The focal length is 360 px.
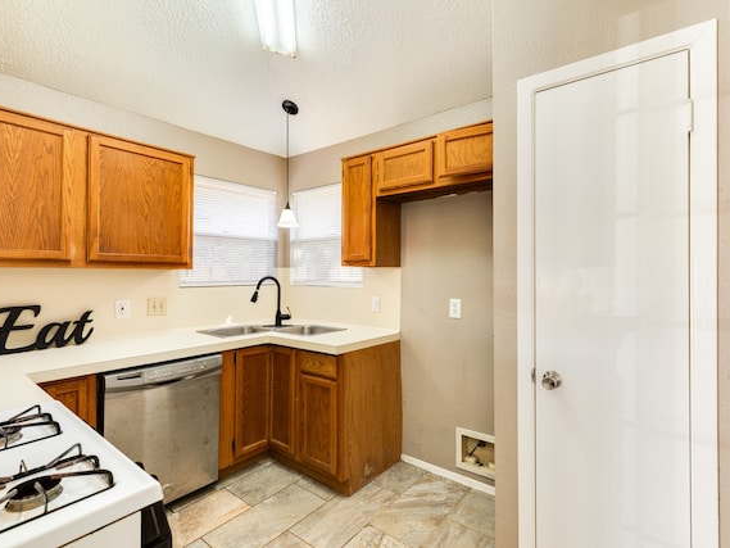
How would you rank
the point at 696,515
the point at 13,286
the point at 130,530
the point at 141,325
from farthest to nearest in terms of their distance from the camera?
the point at 141,325 → the point at 13,286 → the point at 696,515 → the point at 130,530

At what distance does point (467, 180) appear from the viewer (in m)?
2.10

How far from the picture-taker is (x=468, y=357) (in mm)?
2360

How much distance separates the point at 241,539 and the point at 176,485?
20.0 inches

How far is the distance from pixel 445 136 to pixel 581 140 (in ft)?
3.16

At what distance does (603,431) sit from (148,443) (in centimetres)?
211

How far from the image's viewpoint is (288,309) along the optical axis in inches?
135

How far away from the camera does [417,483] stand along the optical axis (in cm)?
236

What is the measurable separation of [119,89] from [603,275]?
2.85 m

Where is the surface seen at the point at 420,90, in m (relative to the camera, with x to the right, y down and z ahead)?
(0.36, -1.20, 2.36)

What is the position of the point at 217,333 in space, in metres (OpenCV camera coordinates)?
(-1.13, 0.46, 2.81)

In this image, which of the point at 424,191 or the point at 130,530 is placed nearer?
the point at 130,530

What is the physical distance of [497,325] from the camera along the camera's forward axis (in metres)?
1.49

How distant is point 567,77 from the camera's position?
132cm

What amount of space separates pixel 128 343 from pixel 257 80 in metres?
1.94

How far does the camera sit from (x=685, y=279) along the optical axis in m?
1.11

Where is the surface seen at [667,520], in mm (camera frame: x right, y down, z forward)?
(964, 784, 1132)

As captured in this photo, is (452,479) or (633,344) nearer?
(633,344)

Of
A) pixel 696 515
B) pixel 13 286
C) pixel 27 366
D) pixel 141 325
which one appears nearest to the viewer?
pixel 696 515

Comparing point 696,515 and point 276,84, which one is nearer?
point 696,515

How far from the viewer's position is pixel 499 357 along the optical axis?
1.48 meters

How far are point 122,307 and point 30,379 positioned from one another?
0.94m

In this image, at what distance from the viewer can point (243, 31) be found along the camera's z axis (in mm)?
2199
